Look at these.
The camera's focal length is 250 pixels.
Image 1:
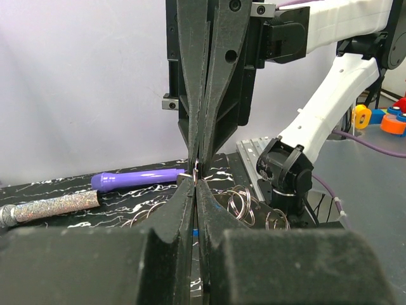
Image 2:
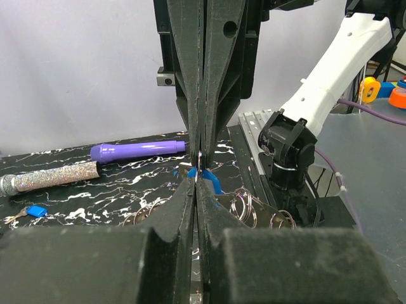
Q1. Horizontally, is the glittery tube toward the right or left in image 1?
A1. Left.

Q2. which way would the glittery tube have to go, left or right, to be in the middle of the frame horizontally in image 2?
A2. Right.

